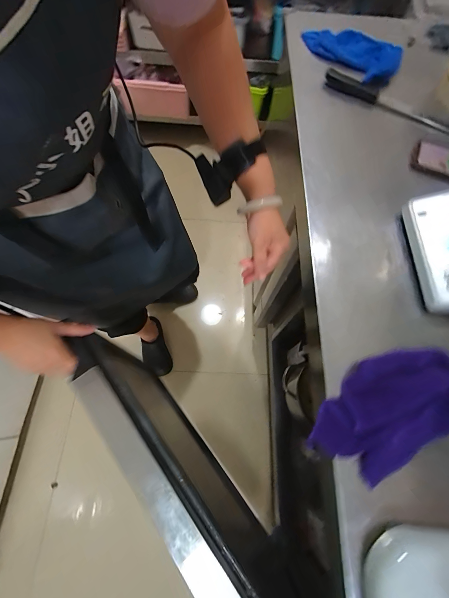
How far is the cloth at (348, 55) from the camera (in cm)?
63.6
